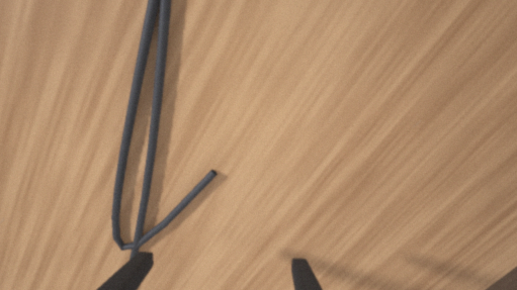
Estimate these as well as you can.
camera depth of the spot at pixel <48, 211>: 0.167 m
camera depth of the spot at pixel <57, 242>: 0.177 m
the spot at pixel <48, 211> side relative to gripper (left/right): left
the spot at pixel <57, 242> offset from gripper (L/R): left 0.105 m
